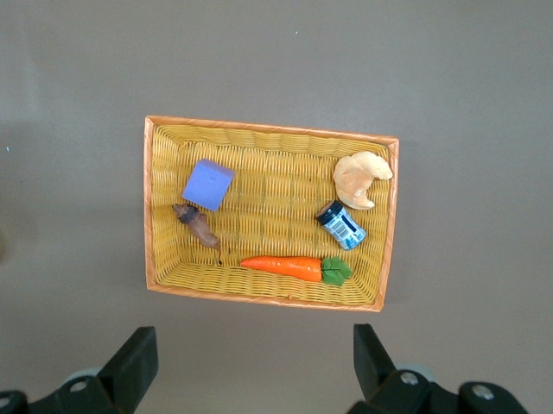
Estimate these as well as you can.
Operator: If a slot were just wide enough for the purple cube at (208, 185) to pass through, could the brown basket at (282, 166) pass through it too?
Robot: No
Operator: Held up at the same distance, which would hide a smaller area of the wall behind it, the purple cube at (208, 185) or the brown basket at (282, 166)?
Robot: The purple cube
